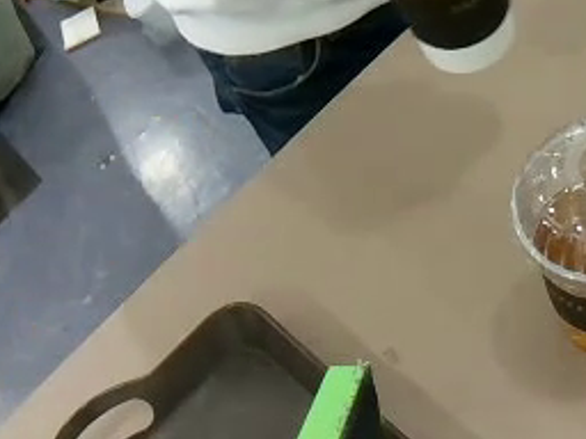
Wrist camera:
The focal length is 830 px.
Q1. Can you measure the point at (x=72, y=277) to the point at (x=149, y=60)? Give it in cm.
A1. Straight line: 61.7 cm.

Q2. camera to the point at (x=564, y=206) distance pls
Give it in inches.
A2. It's about 15.4 in away.

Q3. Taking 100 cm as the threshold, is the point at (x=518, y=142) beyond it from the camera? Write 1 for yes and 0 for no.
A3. 0

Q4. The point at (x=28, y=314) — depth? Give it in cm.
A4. The camera is 181.5 cm from the point at (x=28, y=314).

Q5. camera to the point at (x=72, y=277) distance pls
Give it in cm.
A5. Estimated at 182.3 cm.

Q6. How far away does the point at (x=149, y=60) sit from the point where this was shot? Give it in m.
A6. I'd estimate 2.102 m.

